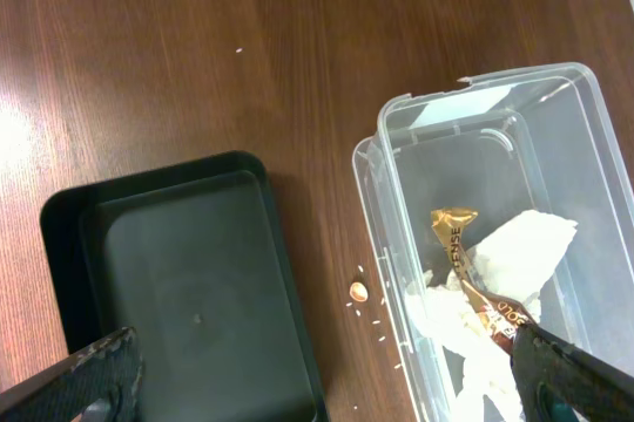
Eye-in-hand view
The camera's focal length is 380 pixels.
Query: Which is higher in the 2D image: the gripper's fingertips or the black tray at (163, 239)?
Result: The black tray at (163, 239)
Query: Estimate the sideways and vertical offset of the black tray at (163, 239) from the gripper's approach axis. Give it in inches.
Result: 6.1 inches to the left and 4.2 inches down
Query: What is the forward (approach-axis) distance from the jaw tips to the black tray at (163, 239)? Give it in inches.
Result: Around 9.2 inches
